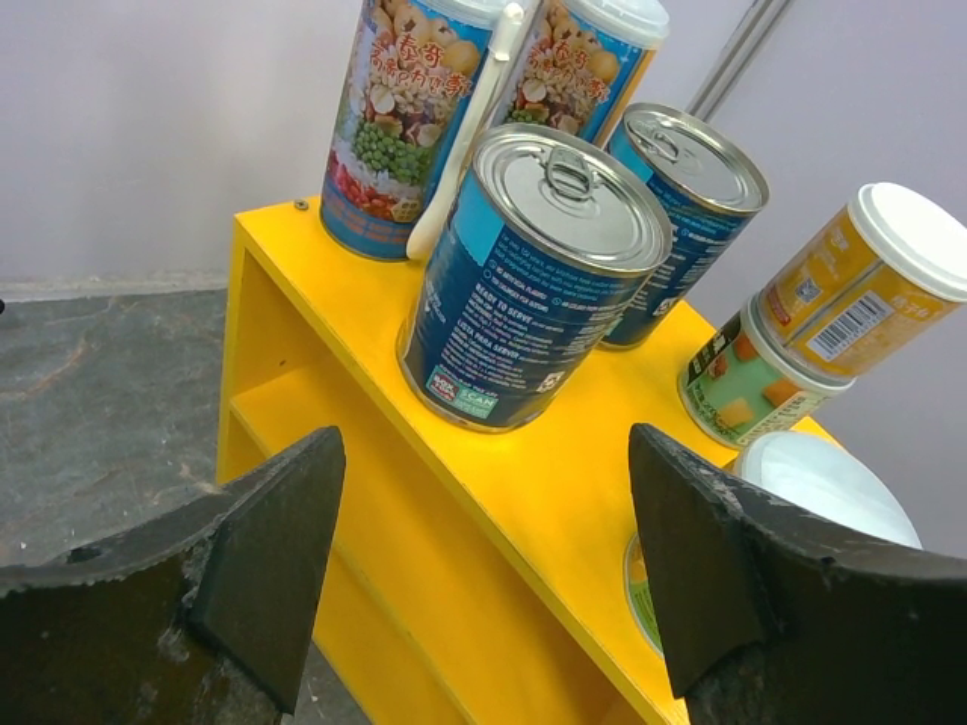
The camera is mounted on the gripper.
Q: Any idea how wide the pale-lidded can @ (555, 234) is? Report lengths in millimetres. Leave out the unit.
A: 76
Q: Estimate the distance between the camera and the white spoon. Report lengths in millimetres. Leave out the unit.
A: 235
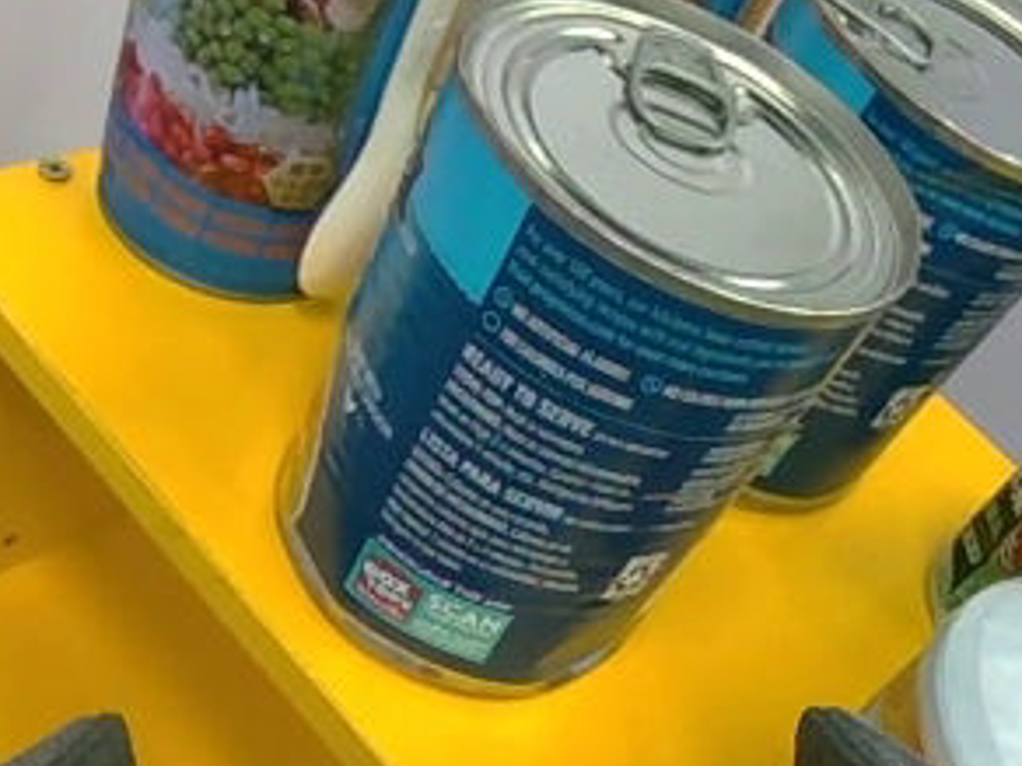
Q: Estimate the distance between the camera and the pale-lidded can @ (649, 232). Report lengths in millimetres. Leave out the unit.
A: 210
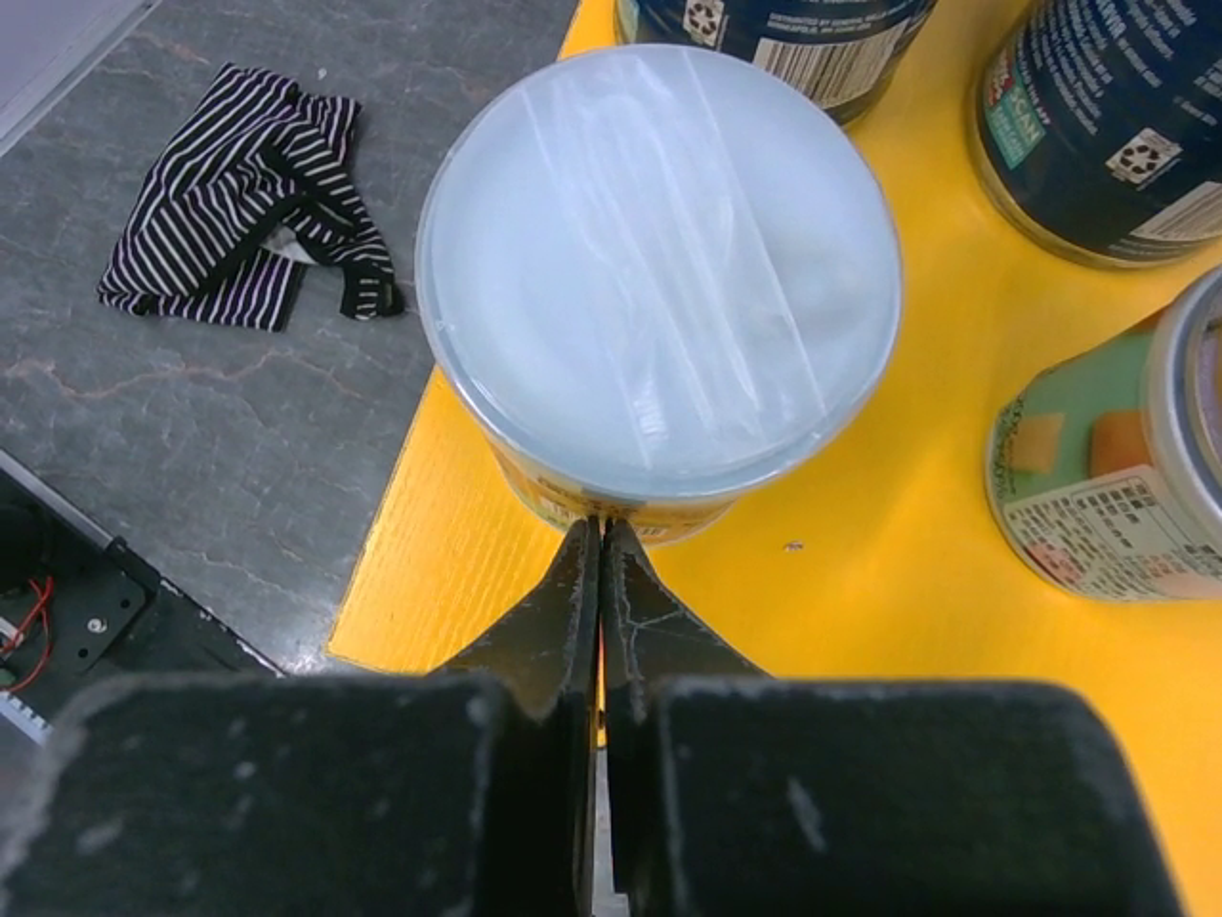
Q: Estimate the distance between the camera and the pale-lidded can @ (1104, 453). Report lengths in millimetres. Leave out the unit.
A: 146
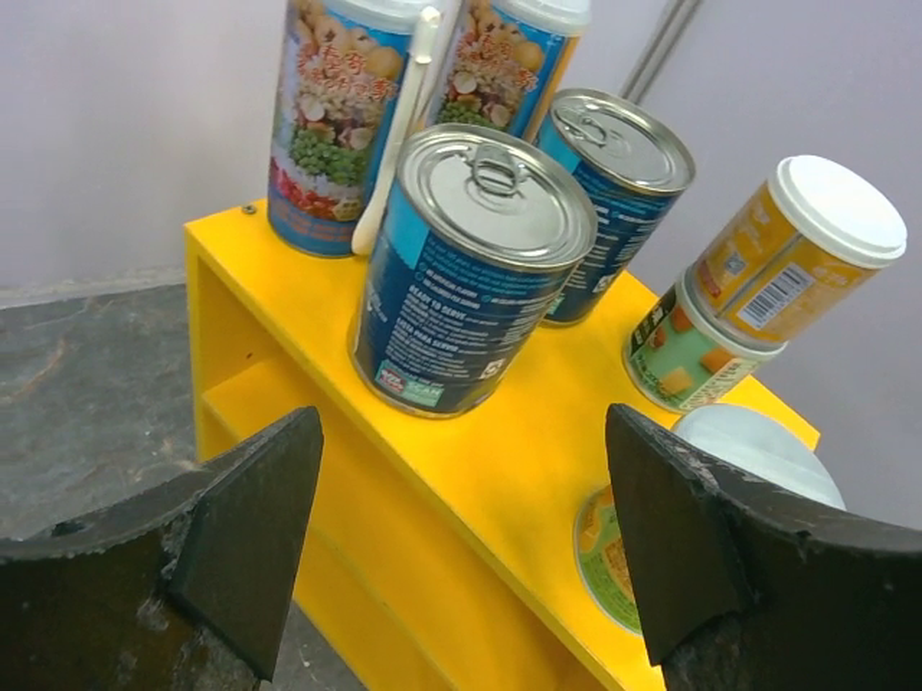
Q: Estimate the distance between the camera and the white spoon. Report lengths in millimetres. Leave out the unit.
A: 238
